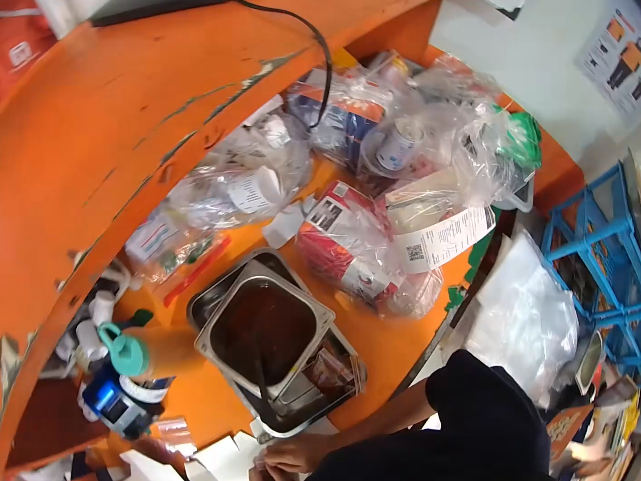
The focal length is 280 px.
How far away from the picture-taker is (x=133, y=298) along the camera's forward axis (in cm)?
49.1

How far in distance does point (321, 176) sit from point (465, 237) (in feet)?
1.080

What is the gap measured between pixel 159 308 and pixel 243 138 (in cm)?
37.7

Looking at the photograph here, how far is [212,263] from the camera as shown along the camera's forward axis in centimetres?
51.7

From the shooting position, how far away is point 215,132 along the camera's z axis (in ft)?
0.562

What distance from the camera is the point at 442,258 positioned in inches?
13.71

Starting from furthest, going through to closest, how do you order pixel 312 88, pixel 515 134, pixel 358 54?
pixel 358 54
pixel 515 134
pixel 312 88

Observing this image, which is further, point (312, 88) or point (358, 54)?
point (358, 54)

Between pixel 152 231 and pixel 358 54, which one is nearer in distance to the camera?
pixel 152 231

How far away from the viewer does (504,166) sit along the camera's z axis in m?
0.280

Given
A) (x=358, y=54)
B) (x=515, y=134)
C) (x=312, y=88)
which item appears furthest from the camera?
(x=358, y=54)

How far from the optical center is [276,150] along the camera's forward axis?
1.419ft

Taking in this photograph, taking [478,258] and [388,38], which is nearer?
[478,258]

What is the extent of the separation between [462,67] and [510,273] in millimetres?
545

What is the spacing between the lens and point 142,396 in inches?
14.53

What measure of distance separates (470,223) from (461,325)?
0.256m

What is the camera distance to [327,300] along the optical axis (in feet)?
1.692

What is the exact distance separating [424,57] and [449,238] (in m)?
0.579

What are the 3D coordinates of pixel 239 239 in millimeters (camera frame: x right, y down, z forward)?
(-159, -3, 533)

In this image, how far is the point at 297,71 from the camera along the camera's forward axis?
0.650 ft

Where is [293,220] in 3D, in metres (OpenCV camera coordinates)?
(-0.051, -0.039, 0.530)

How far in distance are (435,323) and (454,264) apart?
0.458ft

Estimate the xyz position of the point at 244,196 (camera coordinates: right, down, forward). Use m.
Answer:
(-0.096, -0.057, 0.346)
